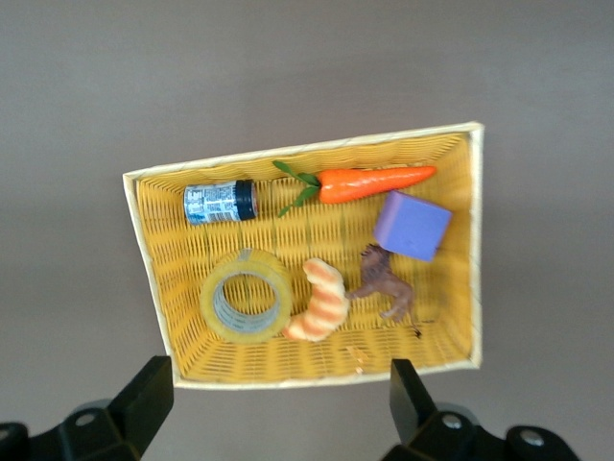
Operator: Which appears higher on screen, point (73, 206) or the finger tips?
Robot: Point (73, 206)
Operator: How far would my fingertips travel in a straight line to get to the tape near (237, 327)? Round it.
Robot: 32 cm
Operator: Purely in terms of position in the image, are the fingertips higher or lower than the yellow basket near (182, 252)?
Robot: Lower
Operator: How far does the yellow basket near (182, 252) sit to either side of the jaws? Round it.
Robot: Left 15 cm
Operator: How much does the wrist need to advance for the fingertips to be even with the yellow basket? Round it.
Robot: 32 cm
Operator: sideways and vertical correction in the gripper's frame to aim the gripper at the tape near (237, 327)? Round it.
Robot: Left 8 cm and down 9 cm
